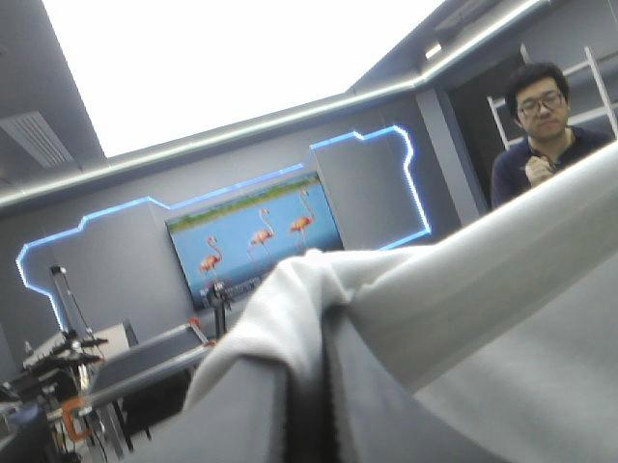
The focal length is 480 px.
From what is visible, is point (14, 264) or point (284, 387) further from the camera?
point (14, 264)

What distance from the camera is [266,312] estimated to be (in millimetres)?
102

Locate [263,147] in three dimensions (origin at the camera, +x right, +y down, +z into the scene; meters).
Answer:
(-0.533, -0.775, 6.065)

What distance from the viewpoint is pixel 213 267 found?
5.544m

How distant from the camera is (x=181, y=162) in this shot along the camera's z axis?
582.3cm

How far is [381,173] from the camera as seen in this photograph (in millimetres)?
6154

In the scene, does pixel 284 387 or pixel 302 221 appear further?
pixel 302 221

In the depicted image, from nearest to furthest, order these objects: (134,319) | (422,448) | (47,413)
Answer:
(422,448)
(47,413)
(134,319)

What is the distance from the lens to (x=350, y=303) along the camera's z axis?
12.2 centimetres

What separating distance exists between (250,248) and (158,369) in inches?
113.84

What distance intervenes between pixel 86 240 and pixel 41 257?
18.79 inches

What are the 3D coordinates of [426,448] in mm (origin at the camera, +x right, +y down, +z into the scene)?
(15, 30, 61)

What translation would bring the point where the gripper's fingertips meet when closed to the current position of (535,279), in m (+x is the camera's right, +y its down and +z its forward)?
(0.062, -0.012, 0.012)

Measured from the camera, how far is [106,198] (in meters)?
5.521

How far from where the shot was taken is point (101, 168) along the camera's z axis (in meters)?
5.518

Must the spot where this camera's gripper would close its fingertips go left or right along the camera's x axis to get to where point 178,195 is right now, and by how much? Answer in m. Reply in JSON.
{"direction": "left", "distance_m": 1.516}

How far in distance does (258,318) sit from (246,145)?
6.046 meters

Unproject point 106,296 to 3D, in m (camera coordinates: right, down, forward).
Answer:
(-2.139, 0.961, 5.188)

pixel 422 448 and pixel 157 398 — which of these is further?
pixel 157 398

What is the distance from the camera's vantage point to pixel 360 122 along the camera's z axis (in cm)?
628.7

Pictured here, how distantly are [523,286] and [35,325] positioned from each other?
5843mm

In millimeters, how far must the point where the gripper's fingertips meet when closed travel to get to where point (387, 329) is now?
20

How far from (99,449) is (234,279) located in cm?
288.7

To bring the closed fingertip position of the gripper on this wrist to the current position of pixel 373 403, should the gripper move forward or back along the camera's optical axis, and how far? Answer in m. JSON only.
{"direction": "back", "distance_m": 0.047}

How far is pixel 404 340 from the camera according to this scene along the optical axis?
12.3cm

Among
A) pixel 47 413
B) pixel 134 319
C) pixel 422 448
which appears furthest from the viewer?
pixel 134 319

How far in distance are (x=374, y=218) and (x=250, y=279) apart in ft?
5.612
